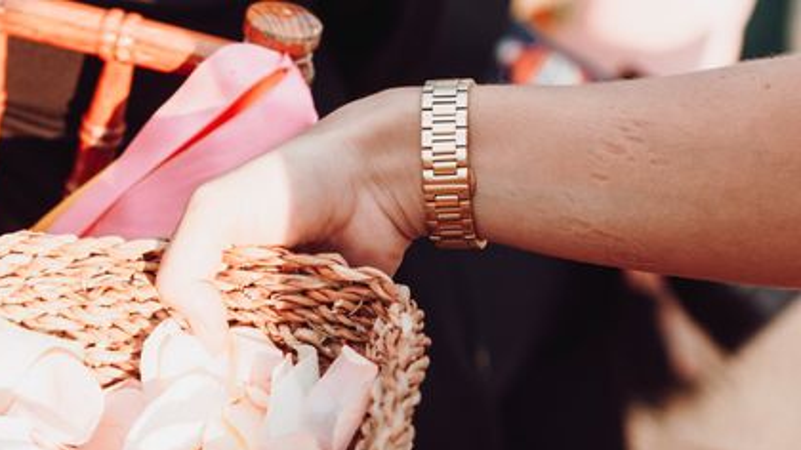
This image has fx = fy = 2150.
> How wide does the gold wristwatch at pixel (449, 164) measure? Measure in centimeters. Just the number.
1.7
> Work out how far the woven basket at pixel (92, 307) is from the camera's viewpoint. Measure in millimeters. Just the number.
745
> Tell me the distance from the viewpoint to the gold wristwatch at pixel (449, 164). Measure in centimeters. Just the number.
76.6
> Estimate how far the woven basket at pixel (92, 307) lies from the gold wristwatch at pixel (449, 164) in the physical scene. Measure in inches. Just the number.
5.4
